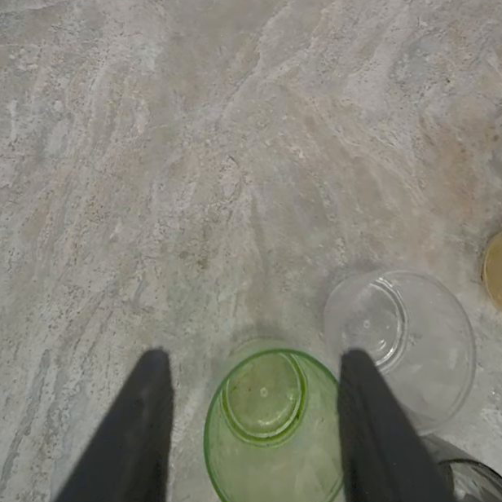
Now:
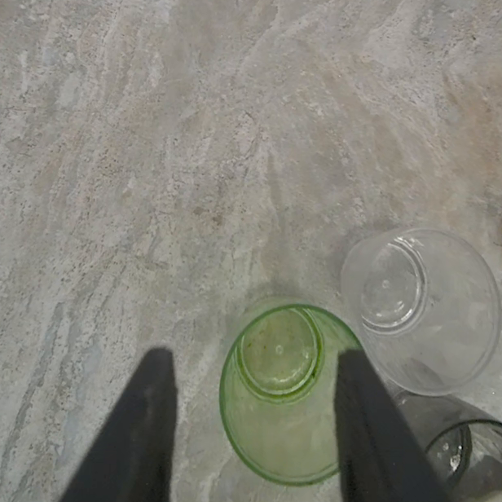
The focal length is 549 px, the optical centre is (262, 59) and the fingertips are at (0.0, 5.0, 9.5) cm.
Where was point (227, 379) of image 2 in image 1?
[212, 423]
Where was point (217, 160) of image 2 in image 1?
[202, 204]
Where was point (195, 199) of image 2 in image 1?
[181, 243]
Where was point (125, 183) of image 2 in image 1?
[111, 229]
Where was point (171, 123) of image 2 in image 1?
[157, 168]
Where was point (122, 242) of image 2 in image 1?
[109, 287]
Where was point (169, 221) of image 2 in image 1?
[155, 265]
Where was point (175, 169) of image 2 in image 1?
[161, 213]
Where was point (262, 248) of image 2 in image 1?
[246, 291]
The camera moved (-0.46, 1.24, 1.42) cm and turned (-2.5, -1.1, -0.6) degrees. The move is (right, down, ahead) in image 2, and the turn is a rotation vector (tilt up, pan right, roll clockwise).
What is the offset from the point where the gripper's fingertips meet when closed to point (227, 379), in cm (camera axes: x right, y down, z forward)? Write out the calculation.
Same point in image 1: (212, 423)
Lens distortion: small, but non-square pixels can throw off triangulation
Estimated depth ~ 26.6 cm
Right of the camera ~ -1.7 cm
Down from the camera ~ 14.5 cm
From the fingertips = (right, down, depth) - fingertips = (-1.7, 14.5, 26.6) - (0.0, 5.0, 9.5) = (-1.7, 9.5, 17.1) cm
If I closed now, would that point be between the fingertips? no
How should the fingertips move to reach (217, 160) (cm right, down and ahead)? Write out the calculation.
Same point in image 1: (202, 204)
Lens distortion: small, but non-square pixels can throw off triangulation
Estimated depth ~ 35.0 cm
Right of the camera ~ -2.8 cm
Down from the camera ~ 6.0 cm
From the fingertips = (right, down, depth) - fingertips = (-2.8, 6.0, 35.0) - (0.0, 5.0, 9.5) = (-2.8, 1.0, 25.5) cm
If I closed now, would that point be between the fingertips? no
